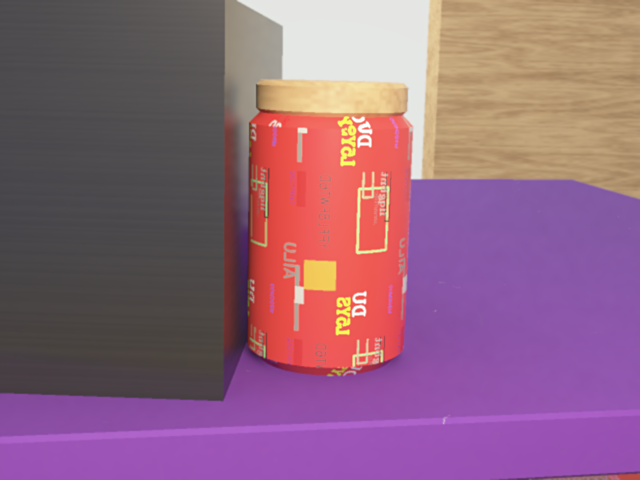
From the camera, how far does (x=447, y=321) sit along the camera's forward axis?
526 millimetres

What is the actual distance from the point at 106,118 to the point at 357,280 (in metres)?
0.13

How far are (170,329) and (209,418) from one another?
4.2 cm

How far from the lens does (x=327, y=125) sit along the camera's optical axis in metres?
0.40

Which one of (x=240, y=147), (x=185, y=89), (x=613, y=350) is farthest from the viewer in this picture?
(x=613, y=350)

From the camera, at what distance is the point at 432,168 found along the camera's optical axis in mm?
2219

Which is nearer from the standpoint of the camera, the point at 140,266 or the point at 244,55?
the point at 140,266

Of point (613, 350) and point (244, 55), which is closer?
point (244, 55)

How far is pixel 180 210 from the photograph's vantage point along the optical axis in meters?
0.38

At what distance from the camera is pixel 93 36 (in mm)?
367

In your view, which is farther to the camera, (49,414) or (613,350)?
(613,350)

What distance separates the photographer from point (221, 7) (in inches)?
14.29

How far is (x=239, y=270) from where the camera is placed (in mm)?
438

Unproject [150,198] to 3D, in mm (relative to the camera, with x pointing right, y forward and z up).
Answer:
(-70, 378, 17)

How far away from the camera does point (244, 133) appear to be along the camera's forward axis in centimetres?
44.1

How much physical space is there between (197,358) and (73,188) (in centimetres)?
8.8

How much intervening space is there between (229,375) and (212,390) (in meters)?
0.02

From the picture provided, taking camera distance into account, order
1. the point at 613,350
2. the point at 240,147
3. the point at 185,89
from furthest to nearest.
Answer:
the point at 613,350 > the point at 240,147 > the point at 185,89

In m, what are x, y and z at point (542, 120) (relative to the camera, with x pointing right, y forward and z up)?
(0.543, 2.233, 0.292)

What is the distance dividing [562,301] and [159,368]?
0.29 metres

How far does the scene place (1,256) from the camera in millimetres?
385

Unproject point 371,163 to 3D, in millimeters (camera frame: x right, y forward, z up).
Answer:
(23, 409, 34)

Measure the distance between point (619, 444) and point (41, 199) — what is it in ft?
0.88
